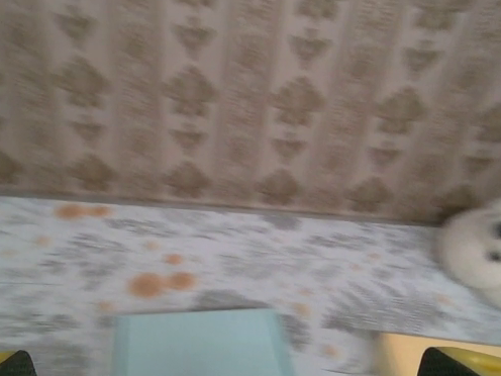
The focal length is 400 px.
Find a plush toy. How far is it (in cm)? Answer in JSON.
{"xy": [488, 246], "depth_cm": 45.7}
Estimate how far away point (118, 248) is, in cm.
50.4
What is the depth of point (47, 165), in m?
0.584
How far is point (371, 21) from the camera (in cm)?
46.2
